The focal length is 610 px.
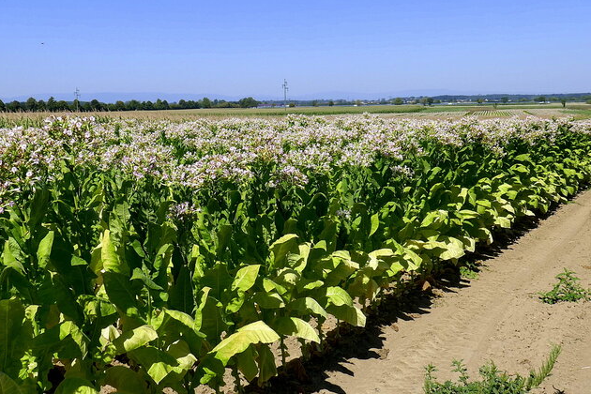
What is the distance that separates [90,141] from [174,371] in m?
4.02

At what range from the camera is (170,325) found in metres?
4.07

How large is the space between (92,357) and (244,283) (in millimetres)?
1301

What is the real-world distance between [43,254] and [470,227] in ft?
24.1

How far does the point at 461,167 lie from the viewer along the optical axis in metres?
11.2

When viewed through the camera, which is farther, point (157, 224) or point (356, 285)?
point (356, 285)

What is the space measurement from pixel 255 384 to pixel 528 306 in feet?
13.6

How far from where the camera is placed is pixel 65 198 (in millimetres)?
6708

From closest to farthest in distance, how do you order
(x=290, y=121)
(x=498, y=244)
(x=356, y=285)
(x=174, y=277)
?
(x=174, y=277), (x=356, y=285), (x=498, y=244), (x=290, y=121)

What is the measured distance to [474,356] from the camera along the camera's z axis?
20.6 ft

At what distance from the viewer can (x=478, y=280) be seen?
30.1 ft

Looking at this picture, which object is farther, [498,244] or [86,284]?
[498,244]

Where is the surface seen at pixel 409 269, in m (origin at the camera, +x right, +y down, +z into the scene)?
(1.38, 0.90, 7.77)

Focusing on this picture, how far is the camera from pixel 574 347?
662 centimetres

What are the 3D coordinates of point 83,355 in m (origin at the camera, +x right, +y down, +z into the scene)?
(-1.32, 0.98, 3.67)

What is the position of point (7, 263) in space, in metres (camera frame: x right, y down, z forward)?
(-1.89, 0.44, 3.84)

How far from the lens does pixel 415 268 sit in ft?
25.2

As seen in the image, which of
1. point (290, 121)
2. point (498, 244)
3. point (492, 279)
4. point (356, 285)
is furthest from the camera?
point (290, 121)

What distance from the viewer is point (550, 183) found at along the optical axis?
15.3 m

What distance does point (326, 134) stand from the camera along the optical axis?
1134cm

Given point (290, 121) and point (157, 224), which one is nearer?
point (157, 224)

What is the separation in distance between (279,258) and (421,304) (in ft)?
10.2

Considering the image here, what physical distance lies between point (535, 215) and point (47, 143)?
37.2ft
